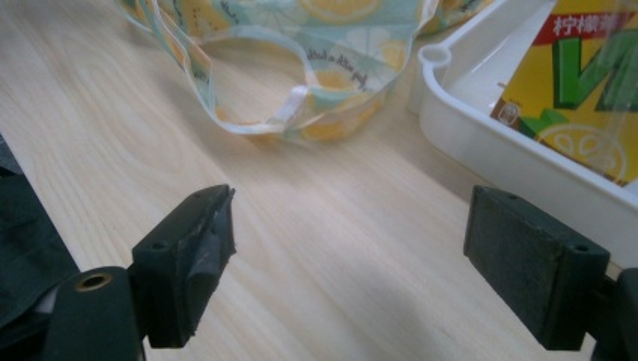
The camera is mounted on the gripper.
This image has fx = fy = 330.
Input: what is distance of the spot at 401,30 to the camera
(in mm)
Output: Approximately 180 millimetres.
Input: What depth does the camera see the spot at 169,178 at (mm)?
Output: Approximately 179 millimetres.
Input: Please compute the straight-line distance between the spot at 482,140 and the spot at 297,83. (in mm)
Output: Approximately 119 millimetres.
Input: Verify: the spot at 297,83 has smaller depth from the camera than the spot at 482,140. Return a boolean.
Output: False
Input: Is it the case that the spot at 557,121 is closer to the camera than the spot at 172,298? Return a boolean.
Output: False
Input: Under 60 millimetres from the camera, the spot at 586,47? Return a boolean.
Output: False
